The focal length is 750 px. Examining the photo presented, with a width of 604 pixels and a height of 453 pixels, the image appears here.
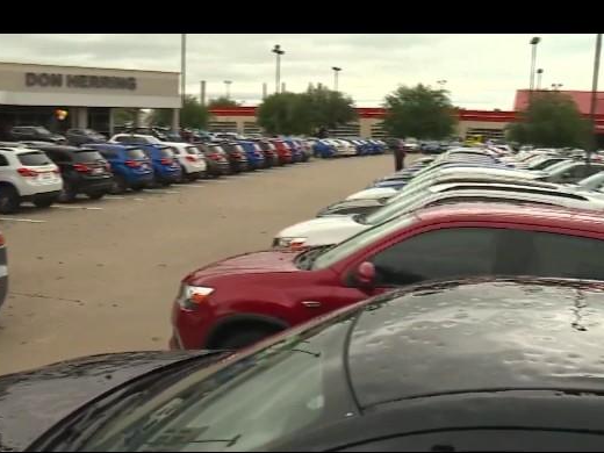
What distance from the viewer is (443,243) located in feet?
16.8

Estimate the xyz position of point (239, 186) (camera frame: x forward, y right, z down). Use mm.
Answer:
(27978, -2313, -1490)

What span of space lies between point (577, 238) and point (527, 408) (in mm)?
3406

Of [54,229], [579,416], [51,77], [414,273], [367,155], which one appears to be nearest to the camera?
[579,416]

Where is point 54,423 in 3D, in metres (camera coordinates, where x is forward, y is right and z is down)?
(2.89, -0.96, 0.77)

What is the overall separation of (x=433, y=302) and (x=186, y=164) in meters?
26.0

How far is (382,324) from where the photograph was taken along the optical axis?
8.04ft

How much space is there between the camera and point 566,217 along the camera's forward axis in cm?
509

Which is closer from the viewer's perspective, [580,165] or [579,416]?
[579,416]

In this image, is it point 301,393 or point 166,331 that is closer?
point 301,393

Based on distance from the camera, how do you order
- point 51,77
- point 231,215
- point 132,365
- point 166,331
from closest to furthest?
point 132,365 → point 166,331 → point 231,215 → point 51,77

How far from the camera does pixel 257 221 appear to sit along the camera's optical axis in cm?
1707

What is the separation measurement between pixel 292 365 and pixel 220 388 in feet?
0.97

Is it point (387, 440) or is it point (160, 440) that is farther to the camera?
point (160, 440)

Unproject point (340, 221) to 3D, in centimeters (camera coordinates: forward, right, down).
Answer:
(897, 46, -6)

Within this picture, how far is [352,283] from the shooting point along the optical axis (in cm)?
509

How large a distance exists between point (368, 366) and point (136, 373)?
173 centimetres

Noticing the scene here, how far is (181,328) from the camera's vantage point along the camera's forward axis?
209 inches

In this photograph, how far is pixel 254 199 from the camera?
2274cm

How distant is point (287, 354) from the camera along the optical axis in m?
2.63

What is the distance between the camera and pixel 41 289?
9.34 m

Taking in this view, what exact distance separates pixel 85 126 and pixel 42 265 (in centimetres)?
5371

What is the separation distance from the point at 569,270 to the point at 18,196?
15.0 m
